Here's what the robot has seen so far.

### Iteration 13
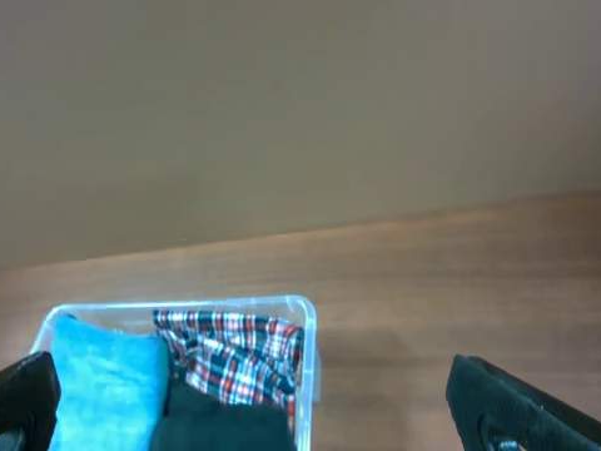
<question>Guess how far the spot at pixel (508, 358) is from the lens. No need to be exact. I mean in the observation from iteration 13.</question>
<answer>20 in</answer>

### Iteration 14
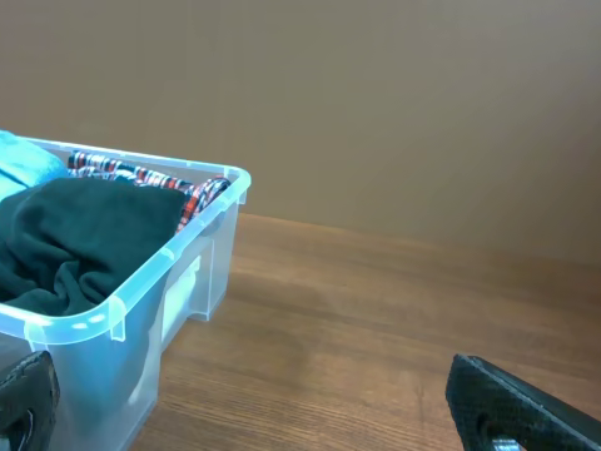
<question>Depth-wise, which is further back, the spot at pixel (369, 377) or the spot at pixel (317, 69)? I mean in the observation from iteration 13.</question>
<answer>the spot at pixel (369, 377)</answer>
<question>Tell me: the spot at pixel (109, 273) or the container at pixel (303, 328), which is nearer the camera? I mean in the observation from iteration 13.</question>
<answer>the container at pixel (303, 328)</answer>
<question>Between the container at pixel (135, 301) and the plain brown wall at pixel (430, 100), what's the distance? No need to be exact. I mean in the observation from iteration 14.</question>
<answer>18 in</answer>
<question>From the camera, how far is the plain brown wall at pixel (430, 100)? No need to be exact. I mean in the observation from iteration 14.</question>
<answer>21 in</answer>
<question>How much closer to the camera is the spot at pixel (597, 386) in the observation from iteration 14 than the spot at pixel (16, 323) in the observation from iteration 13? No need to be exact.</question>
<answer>14 in</answer>
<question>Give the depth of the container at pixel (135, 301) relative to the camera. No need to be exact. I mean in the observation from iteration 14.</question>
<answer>8 in</answer>
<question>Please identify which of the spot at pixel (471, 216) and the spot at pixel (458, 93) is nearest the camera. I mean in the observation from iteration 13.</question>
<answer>the spot at pixel (458, 93)</answer>
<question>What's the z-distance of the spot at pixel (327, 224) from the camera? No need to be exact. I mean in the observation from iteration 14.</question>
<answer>25 in</answer>
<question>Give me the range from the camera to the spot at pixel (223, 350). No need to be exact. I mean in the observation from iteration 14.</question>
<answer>14 in</answer>
